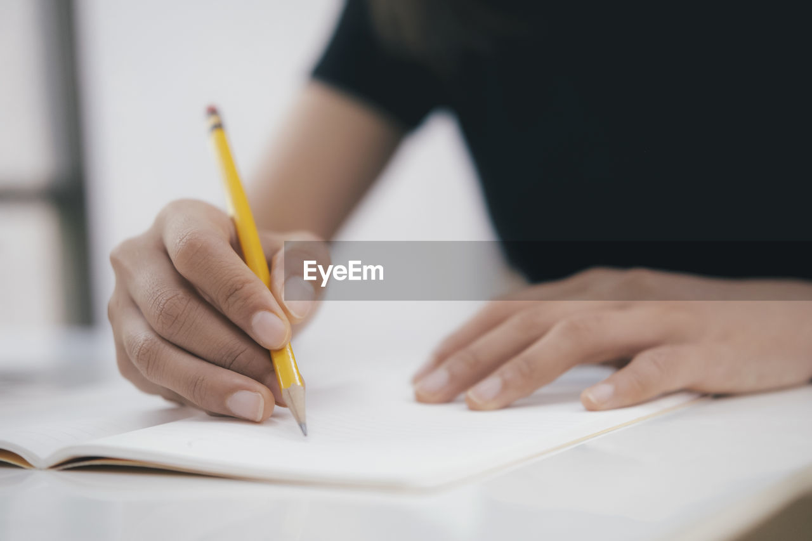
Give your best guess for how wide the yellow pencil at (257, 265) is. 0.8cm
